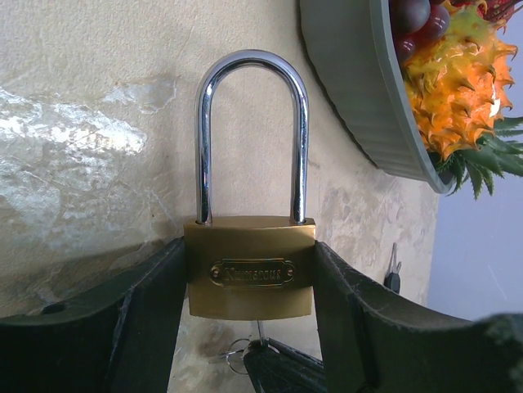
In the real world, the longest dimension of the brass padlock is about 11.4 cm.
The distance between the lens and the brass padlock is 13.7 cm.
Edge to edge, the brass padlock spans 4.5 cm.
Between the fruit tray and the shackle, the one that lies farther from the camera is the fruit tray.
